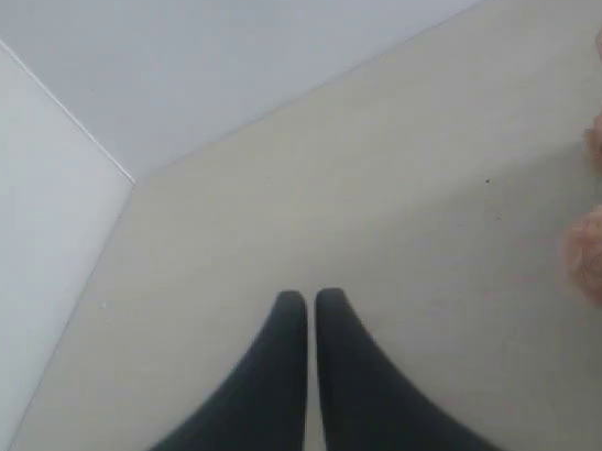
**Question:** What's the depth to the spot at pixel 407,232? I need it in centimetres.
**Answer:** The spot at pixel 407,232 sits about 37.5 centimetres away.

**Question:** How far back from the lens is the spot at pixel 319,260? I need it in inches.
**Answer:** About 15.9 inches.

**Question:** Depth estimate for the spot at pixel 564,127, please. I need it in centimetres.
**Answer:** Roughly 37.0 centimetres.

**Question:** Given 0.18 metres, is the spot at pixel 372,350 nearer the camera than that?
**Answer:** Yep.

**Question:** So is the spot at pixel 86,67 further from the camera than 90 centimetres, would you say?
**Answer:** Nope.

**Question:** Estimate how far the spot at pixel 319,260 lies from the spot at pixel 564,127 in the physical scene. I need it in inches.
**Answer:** I'd say 7.7 inches.

